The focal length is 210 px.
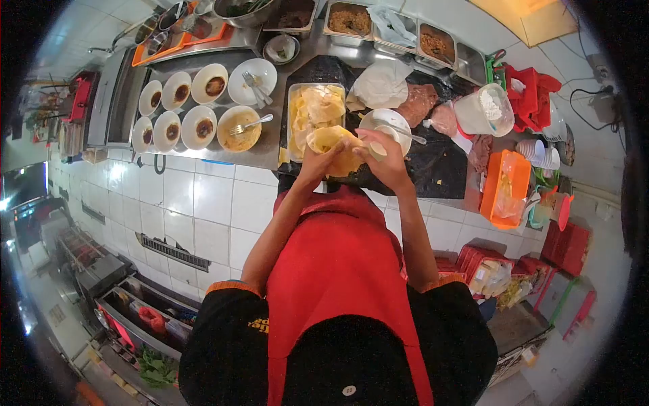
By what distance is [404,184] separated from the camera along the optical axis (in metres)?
0.418

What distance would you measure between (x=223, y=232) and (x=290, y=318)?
5.361ft

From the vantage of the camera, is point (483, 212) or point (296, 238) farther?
point (483, 212)

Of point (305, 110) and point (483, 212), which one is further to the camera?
point (483, 212)

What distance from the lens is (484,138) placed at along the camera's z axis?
61.0cm

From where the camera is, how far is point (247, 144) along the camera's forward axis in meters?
0.621

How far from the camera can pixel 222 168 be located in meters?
1.540

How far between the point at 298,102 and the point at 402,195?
15.43 inches

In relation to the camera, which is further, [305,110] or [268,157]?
[268,157]

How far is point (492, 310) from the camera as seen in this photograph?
1594mm

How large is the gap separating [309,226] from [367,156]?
0.644ft

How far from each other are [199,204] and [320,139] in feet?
5.178

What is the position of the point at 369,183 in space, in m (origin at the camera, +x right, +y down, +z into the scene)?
(0.164, -0.068, 0.684)

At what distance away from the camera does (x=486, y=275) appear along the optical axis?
4.322 feet

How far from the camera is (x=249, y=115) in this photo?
2.030 feet

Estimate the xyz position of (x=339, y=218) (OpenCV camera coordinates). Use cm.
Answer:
(4.6, 3.4, 48.7)

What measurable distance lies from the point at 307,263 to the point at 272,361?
19.1 cm

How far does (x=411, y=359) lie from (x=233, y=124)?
0.740m

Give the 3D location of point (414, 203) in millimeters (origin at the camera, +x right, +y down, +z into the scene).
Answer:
(207, -1, 427)

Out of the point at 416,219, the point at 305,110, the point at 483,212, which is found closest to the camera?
the point at 416,219

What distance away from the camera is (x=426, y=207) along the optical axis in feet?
5.219

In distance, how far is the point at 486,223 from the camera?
1.625 metres

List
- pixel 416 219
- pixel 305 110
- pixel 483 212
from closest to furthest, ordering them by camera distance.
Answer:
pixel 416 219 → pixel 305 110 → pixel 483 212
